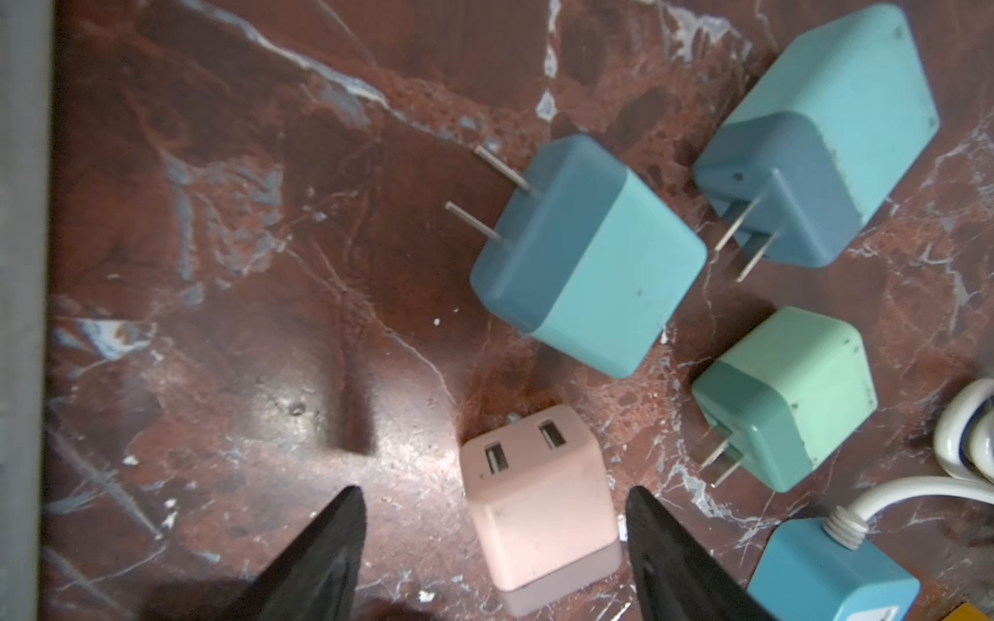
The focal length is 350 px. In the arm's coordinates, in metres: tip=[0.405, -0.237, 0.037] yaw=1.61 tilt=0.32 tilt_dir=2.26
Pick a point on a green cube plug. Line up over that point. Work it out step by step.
Green cube plug: pixel (786, 397)
Where the gripper would land: (495, 505)
Offset right in the picture ≈ 0.091 m
Offset up in the picture ≈ 0.020 m
Picture right, in the arm's axes = (cos(yaw), sin(yaw)) = (cos(1.61), sin(1.61)) = (-0.039, 0.999)
Picture up, in the arm's axes = (-sin(yaw), cos(yaw)) = (-0.999, -0.039)
Move = offset right × picture right + offset up × picture up = 0.091 × (-0.039, 0.999) + 0.020 × (-0.999, -0.039) = (-0.024, 0.090) m
Goal = tip + move = (0.405, -0.237) + (-0.024, 0.090) = (0.381, -0.147) m
Distance to move = √((-0.024)² + 0.090²) = 0.093 m
Lined up to begin with (within 0.02 m)? 0.093 ≥ 0.02, so no
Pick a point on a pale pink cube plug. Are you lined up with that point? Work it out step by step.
Pale pink cube plug: pixel (536, 506)
Where the gripper would land: (495, 505)
Offset right in the picture ≈ 0.012 m
Offset up in the picture ≈ -0.001 m
Picture right, in the arm's axes = (cos(yaw), sin(yaw)) = (cos(1.61), sin(1.61)) = (-0.039, 0.999)
Picture up, in the arm's axes = (-sin(yaw), cos(yaw)) = (-0.999, -0.039)
Move = offset right × picture right + offset up × picture up = 0.012 × (-0.039, 0.999) + (-0.001) × (-0.999, -0.039) = (0.001, 0.012) m
Goal = tip + move = (0.405, -0.237) + (0.001, 0.012) = (0.406, -0.225) m
Distance to move = √(0.001² + 0.012²) = 0.012 m
Lined up (within 0.02 m)? 0.012 < 0.02, so yes
